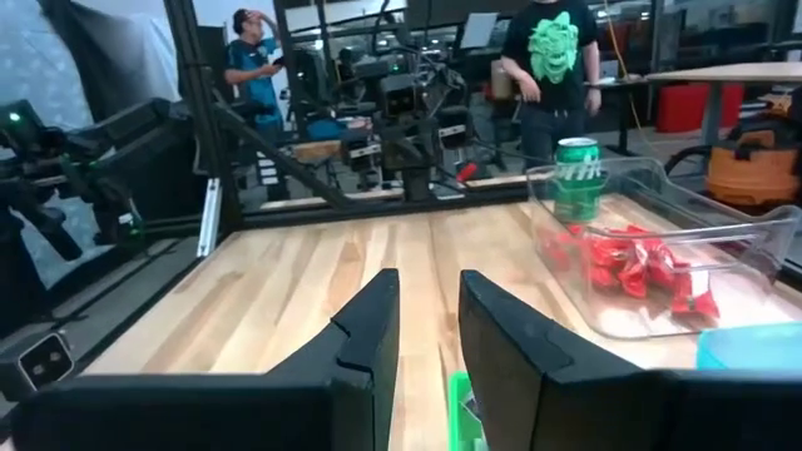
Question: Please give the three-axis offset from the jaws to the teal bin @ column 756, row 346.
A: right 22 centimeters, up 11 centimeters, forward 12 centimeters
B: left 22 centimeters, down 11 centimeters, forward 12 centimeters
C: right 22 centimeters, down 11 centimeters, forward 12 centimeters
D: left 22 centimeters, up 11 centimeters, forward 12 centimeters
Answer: C

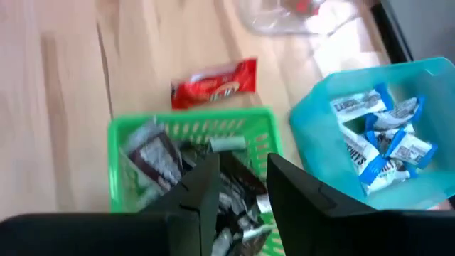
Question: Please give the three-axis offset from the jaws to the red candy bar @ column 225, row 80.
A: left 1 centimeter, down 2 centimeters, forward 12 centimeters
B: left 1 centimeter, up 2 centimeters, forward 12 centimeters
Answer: B

